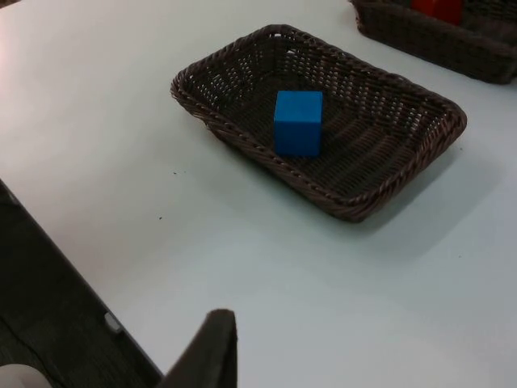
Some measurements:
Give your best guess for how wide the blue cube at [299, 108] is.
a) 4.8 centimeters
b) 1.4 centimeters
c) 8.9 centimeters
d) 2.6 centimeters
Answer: a
